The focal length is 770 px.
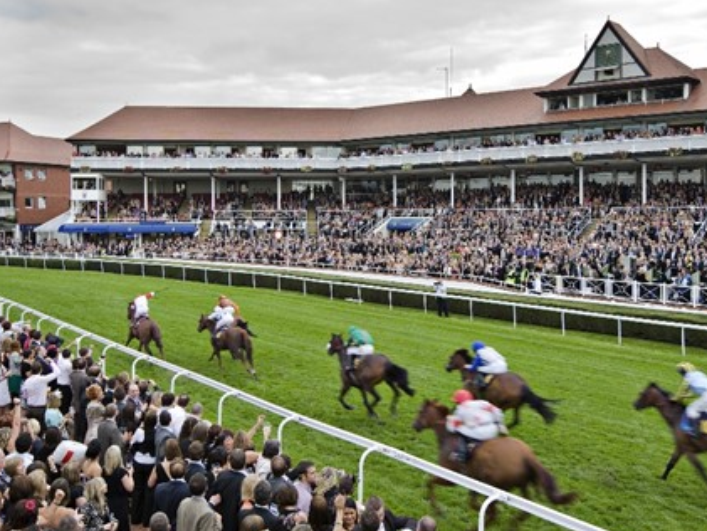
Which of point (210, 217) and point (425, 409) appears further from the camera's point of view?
point (210, 217)

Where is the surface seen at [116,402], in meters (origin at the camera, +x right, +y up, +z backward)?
(-2.30, -1.33, -7.83)

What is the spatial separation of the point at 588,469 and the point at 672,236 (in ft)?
62.1

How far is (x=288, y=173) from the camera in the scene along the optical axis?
4672 cm

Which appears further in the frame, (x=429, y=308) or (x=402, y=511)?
(x=429, y=308)

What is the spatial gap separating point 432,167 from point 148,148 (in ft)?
62.7

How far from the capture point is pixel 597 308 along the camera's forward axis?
63.5 ft

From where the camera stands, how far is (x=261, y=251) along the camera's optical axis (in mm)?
35366

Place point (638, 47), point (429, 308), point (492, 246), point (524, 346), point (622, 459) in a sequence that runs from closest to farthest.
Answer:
point (622, 459) < point (524, 346) < point (429, 308) < point (492, 246) < point (638, 47)

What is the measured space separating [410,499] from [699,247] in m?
19.4

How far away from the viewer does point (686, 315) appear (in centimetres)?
1749

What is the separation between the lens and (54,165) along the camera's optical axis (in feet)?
189

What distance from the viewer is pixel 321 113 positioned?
167 ft

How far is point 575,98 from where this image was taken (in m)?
37.9

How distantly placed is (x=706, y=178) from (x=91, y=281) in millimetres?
25650

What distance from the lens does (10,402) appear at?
9.09 meters

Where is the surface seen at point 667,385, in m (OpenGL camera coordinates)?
(5.19, -1.99, -12.49)

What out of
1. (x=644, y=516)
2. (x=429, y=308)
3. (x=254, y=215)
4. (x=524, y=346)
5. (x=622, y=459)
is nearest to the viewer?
(x=644, y=516)

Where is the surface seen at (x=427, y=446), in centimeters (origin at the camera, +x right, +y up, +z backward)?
(91, -219, -944)

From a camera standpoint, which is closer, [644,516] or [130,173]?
[644,516]

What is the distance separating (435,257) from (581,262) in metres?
7.10

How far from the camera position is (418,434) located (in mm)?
10021

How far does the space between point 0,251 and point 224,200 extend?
482 inches
